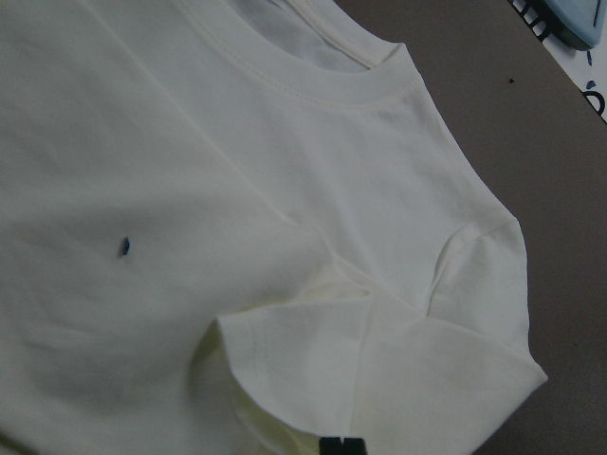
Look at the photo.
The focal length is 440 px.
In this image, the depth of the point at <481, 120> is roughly 32.3cm.
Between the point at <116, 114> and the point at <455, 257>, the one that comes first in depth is the point at <116, 114>.
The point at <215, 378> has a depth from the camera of 17.4cm.
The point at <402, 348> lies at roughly 22.7cm from the camera.
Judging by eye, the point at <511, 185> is 32.3cm from the camera.
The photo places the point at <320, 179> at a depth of 23.3cm.
